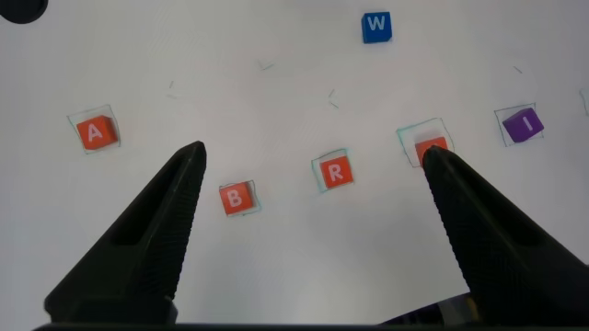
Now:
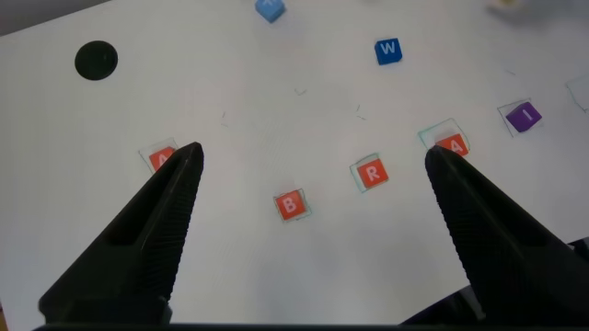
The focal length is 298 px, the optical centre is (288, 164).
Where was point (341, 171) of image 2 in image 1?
[301, 165]
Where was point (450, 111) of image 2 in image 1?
[438, 109]
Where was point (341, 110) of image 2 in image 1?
[310, 94]
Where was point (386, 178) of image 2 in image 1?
[350, 180]
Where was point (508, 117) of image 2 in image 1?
[505, 123]
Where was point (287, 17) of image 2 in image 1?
out of view
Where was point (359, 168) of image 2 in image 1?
[322, 164]
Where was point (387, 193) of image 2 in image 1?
[351, 196]
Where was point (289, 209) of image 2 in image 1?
[233, 203]
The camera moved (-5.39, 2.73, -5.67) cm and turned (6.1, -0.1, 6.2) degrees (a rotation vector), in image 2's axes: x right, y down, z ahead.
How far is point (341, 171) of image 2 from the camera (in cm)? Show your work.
Same point in image 1: (301, 165)
Lens distortion: small
Without the rotation = (301, 165) rotated by (-6.1, 0.1, -6.2) degrees = (303, 195)
Parallax in x = 303 - 341 = -38 px
Pixels from centre = 303 - 288 = 15 px
Depth = (focal length * move right - pixels from centre * move ahead) / parallax = (298 * (-5.39) - 15 * (-5.67)) / (-38) = (-1606.22 - (-85.05)) / (-38) = -1521.17 / (-38) = 40.0 cm
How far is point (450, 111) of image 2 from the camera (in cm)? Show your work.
Same point in image 1: (438, 109)
Lens distortion: small
Without the rotation = (438, 109) rotated by (-6.1, 0.1, -6.2) degrees = (431, 126)
Parallax in x = 431 - 450 = -19 px
Pixels from centre = 431 - 288 = 143 px
Depth = (focal length * move right - pixels from centre * move ahead) / parallax = (298 * (-5.39) - 143 * (-5.67)) / (-19) = (-1606.22 - (-810.81)) / (-19) = -795.41 / (-19) = 41.9 cm
